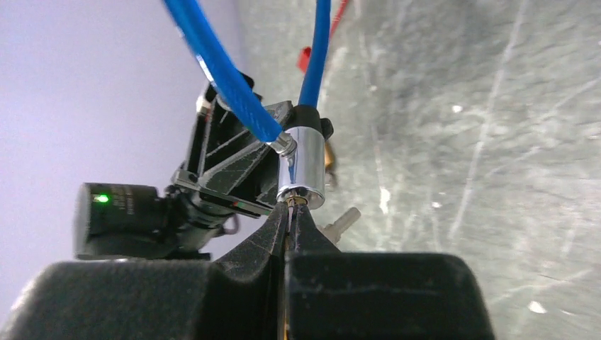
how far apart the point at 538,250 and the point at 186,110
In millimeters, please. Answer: 745 mm
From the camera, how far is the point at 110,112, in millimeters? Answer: 698 mm
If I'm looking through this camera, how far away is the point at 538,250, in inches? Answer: 8.4 in
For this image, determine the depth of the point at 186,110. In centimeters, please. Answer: 76.2 cm
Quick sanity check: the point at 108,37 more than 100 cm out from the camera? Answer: No
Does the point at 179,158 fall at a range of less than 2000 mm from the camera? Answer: Yes
